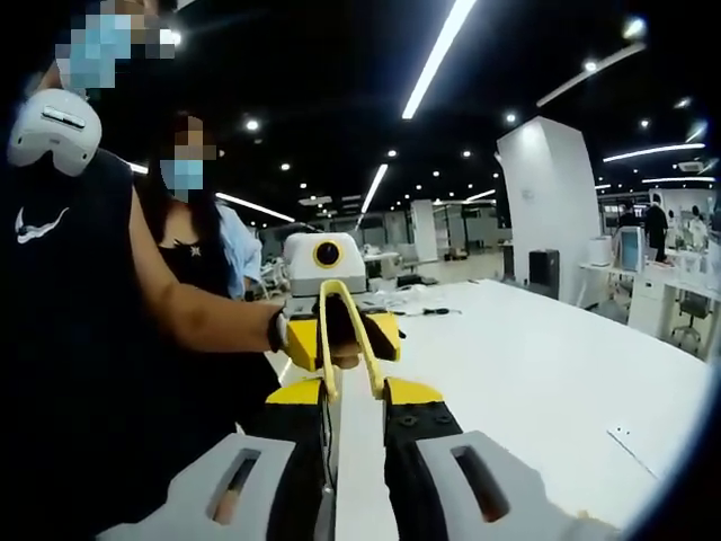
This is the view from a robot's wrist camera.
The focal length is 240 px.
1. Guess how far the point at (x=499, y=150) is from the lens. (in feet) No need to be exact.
approx. 9 feet
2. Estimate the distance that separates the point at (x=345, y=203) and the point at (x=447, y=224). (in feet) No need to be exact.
approx. 8 feet
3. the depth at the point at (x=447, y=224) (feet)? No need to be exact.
approx. 18 feet
